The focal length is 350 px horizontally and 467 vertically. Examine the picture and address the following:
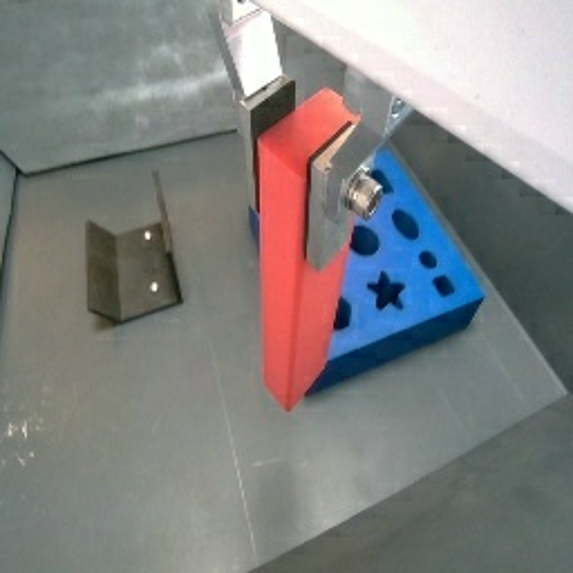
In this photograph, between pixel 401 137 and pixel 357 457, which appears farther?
pixel 401 137

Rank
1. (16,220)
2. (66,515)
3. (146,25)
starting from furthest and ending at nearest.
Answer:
(146,25)
(16,220)
(66,515)

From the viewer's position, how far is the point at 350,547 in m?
0.304

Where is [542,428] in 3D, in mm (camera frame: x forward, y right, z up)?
(362, 275, -112)

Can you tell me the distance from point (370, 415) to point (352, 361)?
5.0 cm

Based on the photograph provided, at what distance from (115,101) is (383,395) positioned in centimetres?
55.3

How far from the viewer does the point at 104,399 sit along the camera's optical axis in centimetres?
39.0

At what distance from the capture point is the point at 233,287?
47.1 cm

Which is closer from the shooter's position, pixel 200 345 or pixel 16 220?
pixel 200 345

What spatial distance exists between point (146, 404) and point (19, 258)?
0.889 feet

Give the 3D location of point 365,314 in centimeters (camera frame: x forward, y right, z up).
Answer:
(39.4, 9.7, -2.4)

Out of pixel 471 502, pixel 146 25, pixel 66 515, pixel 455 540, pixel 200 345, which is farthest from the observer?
pixel 146 25

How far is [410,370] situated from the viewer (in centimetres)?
41.7

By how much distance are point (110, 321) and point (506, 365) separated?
494 millimetres

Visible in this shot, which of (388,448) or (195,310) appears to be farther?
(195,310)

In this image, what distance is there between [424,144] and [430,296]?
0.258m

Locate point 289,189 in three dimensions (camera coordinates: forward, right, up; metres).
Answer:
(0.132, 0.004, 0.028)

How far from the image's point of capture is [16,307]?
446mm

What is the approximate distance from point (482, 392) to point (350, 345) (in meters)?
0.171

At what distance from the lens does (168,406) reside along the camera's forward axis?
38.9 centimetres

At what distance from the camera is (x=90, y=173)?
0.579m

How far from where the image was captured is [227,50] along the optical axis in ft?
0.390

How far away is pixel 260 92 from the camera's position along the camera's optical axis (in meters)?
0.131
